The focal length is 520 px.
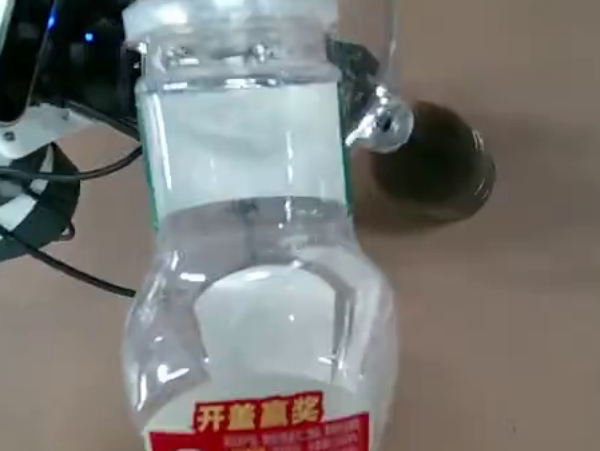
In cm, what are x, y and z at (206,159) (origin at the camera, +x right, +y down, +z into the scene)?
(-1.7, -1.2, 9.9)

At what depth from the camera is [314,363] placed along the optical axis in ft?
0.302

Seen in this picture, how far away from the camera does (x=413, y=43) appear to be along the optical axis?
557 mm

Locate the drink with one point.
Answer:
(255,332)

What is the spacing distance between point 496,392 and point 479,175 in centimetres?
21.6

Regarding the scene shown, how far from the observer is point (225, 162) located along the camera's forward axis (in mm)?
99

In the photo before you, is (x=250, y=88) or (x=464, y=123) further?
(x=464, y=123)

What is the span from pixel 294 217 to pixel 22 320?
32.95 inches

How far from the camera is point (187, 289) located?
0.317ft

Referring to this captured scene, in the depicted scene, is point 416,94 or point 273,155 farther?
point 416,94

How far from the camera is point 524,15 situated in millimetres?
507

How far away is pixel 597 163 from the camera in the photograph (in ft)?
1.532

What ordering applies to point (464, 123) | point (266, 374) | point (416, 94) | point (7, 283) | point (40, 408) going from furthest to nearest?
point (7, 283) → point (40, 408) → point (416, 94) → point (464, 123) → point (266, 374)

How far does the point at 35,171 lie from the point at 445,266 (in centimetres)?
37.5

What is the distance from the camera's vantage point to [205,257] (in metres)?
0.098

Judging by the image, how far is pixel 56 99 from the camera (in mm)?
309

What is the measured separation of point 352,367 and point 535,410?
0.457 metres

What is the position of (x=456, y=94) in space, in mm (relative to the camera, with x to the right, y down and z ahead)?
(161, -134, 532)
